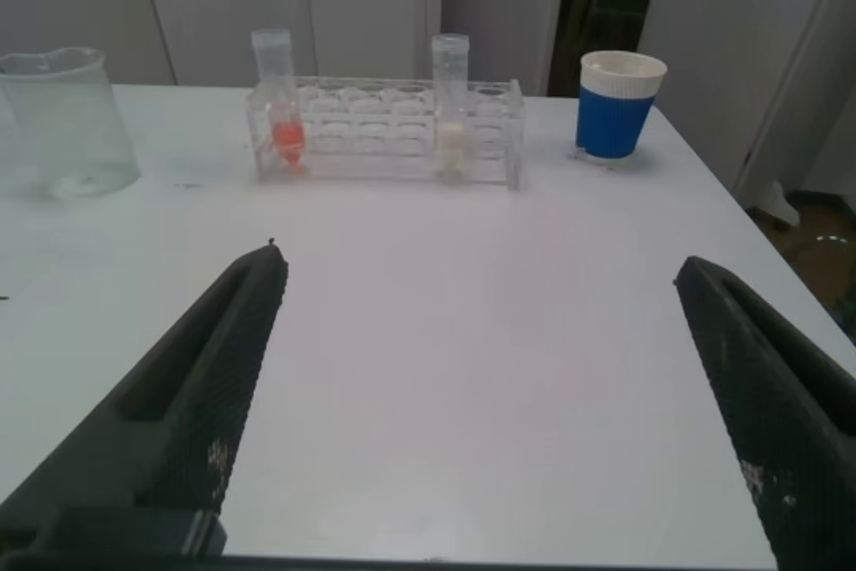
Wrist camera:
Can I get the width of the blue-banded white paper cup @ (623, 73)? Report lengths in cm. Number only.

6.5

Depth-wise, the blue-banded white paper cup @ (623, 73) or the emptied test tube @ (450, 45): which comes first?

emptied test tube

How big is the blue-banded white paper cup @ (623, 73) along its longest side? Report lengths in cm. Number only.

9.5

